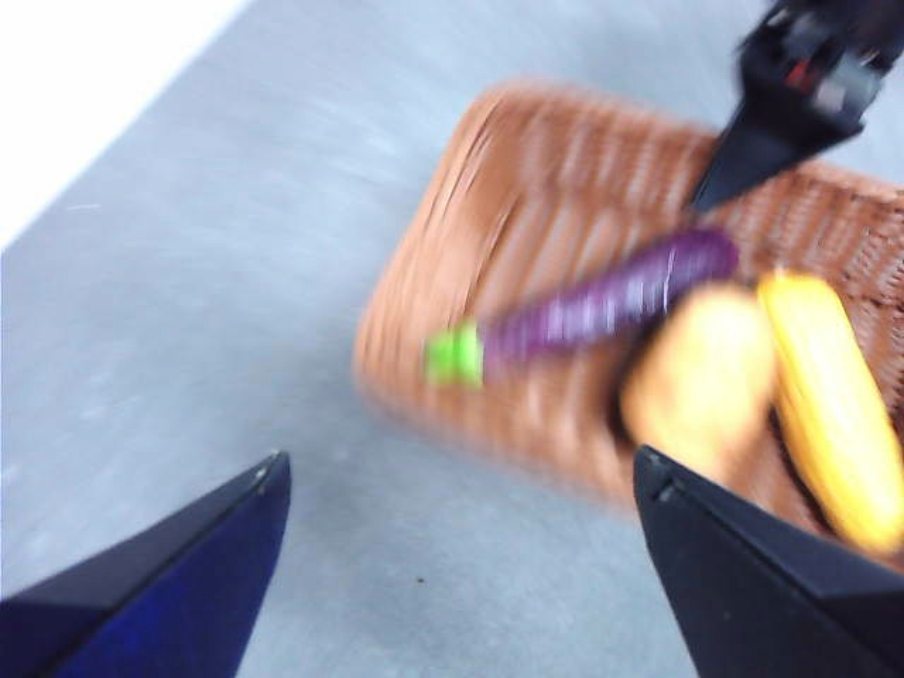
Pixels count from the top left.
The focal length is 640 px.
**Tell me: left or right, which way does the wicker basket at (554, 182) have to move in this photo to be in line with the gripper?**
left

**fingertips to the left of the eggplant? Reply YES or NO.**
YES

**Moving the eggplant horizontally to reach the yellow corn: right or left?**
right

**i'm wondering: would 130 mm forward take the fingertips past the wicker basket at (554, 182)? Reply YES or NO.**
NO

